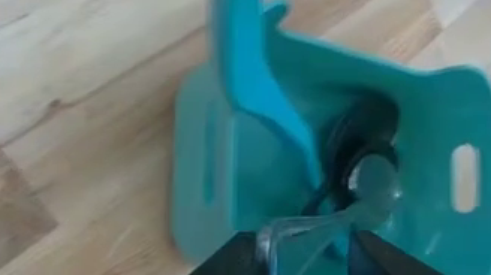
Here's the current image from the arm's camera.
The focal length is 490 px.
How far across, left or right, is the spoon at (360, 187) from the jaws? Use centimetres. Best guess: 3.4 cm right.
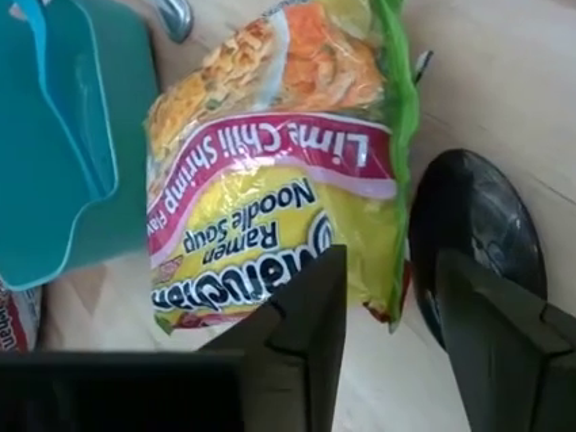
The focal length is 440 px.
How far across, left or right, is the packet at (279, 176) from the jaws? Use centimetres. Best guess: 3.2 cm left.
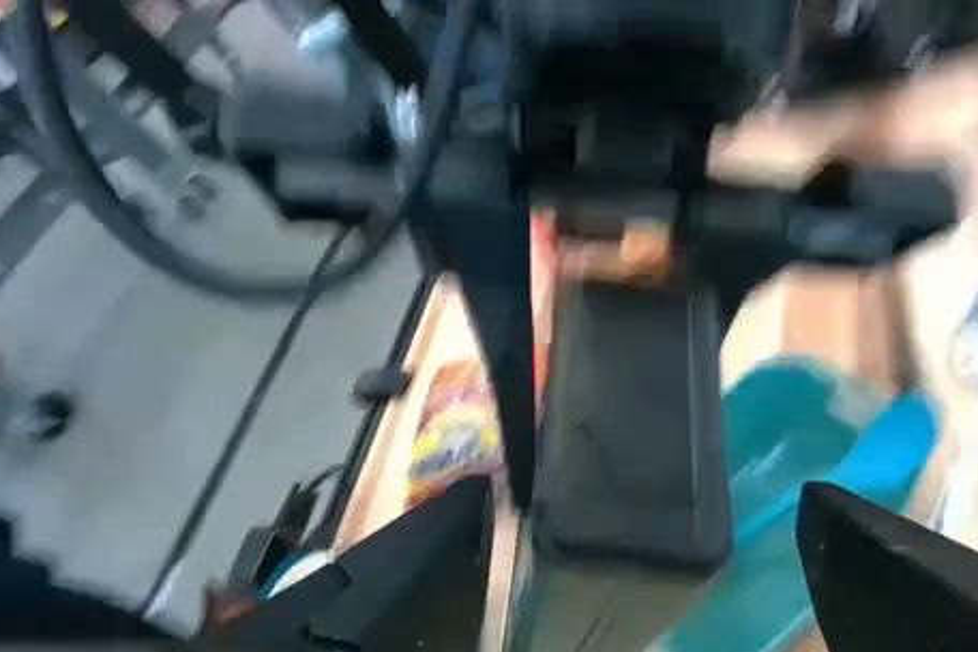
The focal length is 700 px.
How far across, left or right, is the tin at (627, 430) from the jaws? Use centimetres. Best guess: 0.3 cm left.
